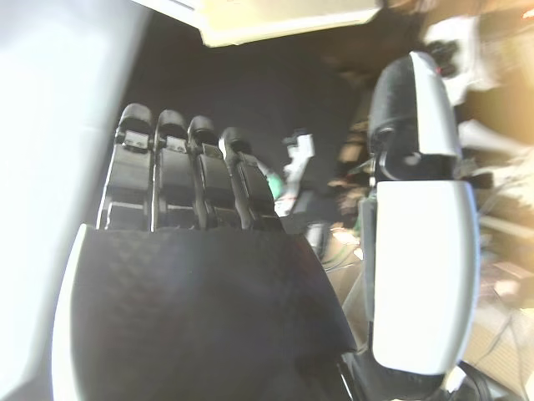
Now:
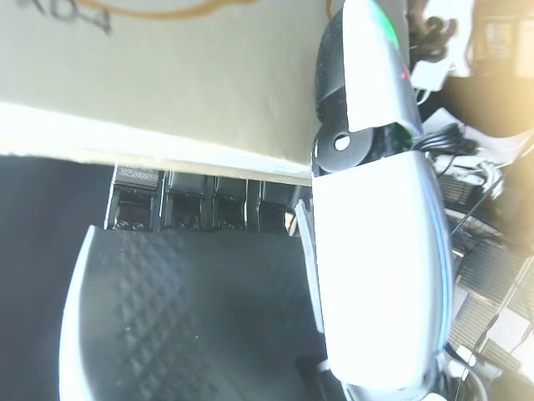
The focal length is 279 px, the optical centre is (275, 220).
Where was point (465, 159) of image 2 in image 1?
[505, 170]
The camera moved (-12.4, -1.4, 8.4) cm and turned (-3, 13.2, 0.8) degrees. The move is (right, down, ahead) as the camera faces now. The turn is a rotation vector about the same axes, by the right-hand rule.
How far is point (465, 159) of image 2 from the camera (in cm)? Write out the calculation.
Same point in image 1: (505, 170)
Lens distortion: too large to triangulate
Depth ~ 92.0 cm
